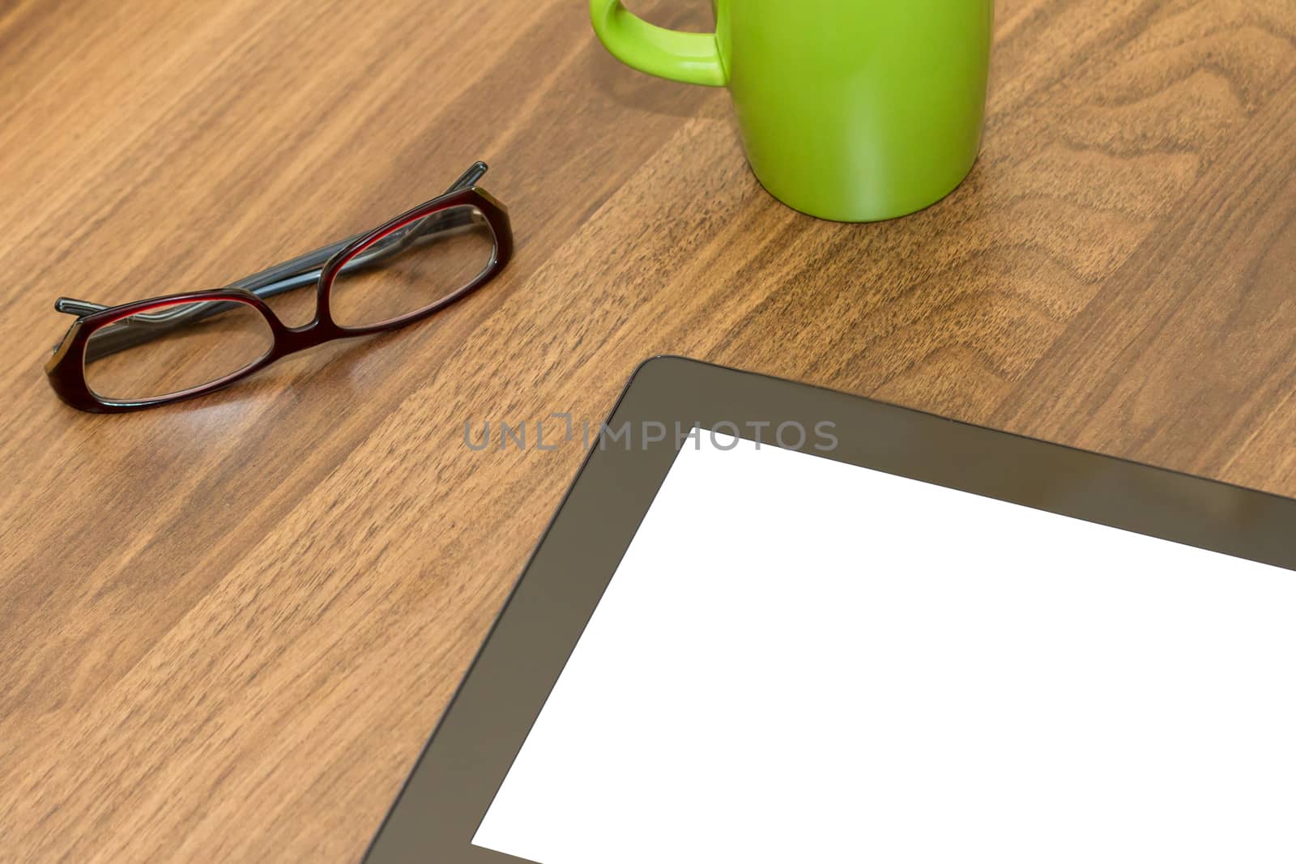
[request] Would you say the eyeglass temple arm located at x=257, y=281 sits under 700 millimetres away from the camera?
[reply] Yes
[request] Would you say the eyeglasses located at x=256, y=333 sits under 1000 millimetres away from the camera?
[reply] Yes
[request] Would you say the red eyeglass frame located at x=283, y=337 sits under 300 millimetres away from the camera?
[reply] No
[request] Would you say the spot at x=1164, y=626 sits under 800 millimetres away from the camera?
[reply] Yes
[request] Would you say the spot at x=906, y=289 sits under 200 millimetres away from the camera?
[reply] No
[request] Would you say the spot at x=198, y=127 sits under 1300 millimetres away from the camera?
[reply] Yes
